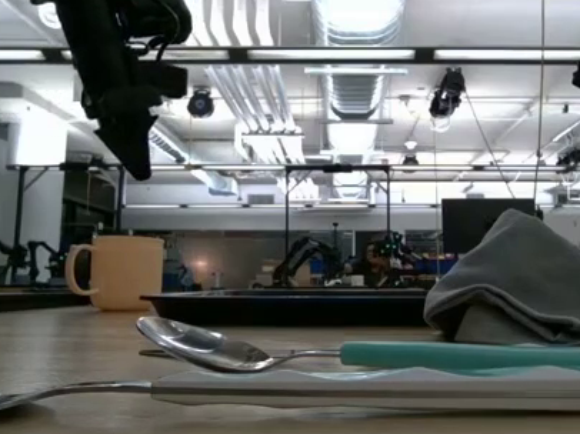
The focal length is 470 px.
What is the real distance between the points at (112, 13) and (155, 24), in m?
0.044
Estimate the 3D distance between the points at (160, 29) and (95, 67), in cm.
9.2
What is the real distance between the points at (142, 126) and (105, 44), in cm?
8.9
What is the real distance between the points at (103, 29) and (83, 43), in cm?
2.6
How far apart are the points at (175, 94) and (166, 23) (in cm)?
8.3
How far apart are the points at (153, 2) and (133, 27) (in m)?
0.045
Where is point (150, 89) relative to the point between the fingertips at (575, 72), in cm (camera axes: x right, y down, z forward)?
-38.8, -0.7, 7.0
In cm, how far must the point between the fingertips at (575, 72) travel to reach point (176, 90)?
41.8
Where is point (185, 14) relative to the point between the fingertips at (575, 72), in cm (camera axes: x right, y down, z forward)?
-38.1, -11.8, 14.8
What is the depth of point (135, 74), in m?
0.513
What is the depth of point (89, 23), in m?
0.484
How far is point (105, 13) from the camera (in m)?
0.493
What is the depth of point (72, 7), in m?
0.478
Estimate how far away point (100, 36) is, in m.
0.493
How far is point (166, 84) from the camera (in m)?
0.535
